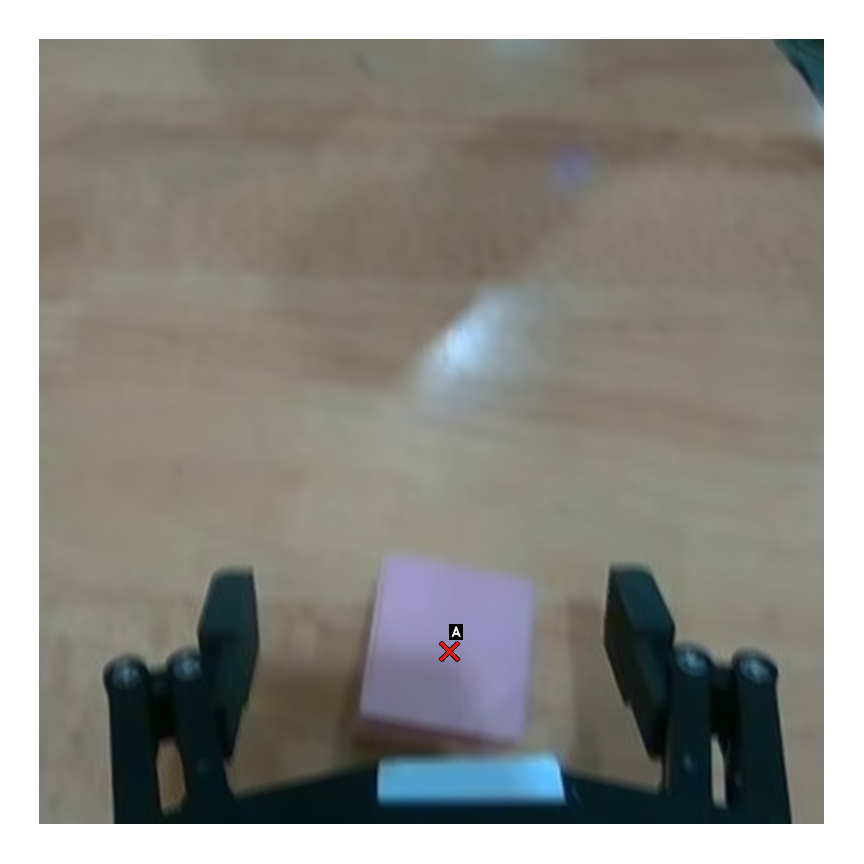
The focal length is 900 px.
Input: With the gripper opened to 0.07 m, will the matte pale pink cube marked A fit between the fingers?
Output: yes
